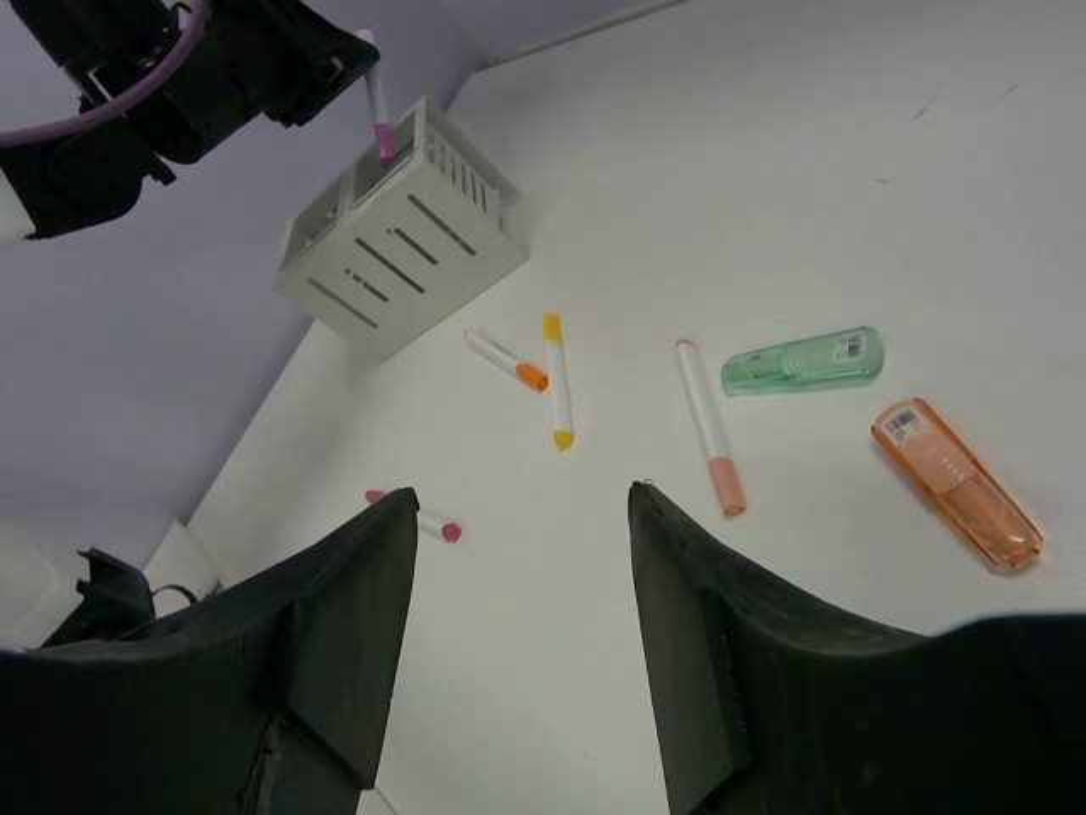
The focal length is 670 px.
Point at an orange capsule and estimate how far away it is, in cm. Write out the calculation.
Pixel: (956, 483)
Edges: (888, 407), (1029, 565)
Span in pixels = sqrt((1029 - 888)^2 + (565 - 407)^2) = 212 px
True span: about 8.5 cm
Distance = focal length * true span / span in pixels = 670 * 8.5 / 212 = 26.9 cm
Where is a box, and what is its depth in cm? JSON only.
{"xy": [401, 230], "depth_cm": 55.4}
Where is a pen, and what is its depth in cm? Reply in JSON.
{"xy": [374, 94], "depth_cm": 54.4}
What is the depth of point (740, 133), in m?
0.485
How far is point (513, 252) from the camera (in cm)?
57.6
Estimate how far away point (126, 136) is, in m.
0.392
